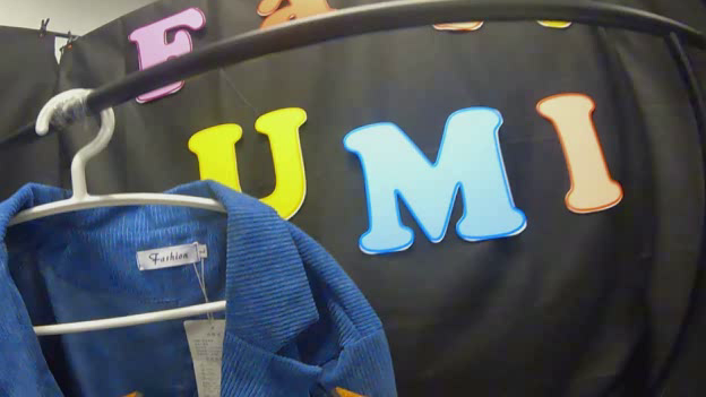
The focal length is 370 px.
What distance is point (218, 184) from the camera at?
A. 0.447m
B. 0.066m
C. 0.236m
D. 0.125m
C.
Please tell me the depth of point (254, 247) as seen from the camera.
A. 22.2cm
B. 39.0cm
A.
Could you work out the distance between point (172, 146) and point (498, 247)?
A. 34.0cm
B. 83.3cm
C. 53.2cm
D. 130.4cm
B.
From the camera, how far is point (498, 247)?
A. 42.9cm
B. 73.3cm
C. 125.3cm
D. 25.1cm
B.
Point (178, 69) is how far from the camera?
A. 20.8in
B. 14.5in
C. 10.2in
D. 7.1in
D.
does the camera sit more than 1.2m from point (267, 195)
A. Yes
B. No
B.
